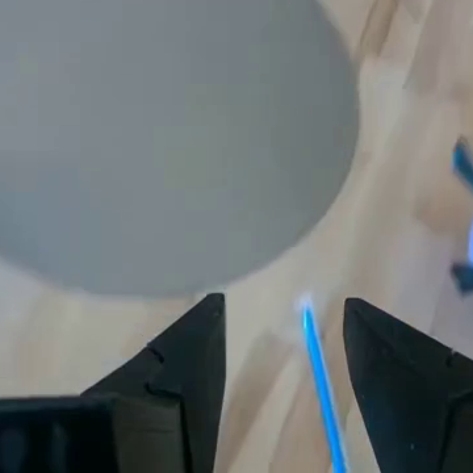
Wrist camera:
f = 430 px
the blue straw at pixel (310, 333) left or right of hand:
right
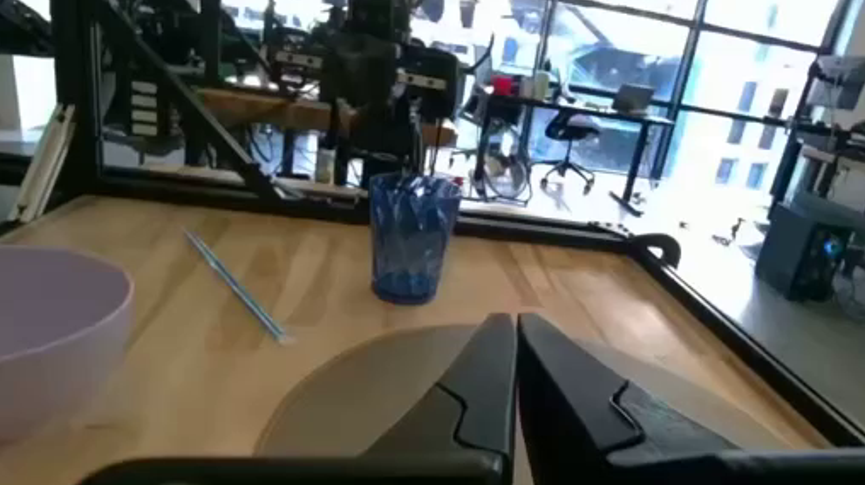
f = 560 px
the bowl at pixel (31, 303) left or right of hand:
left
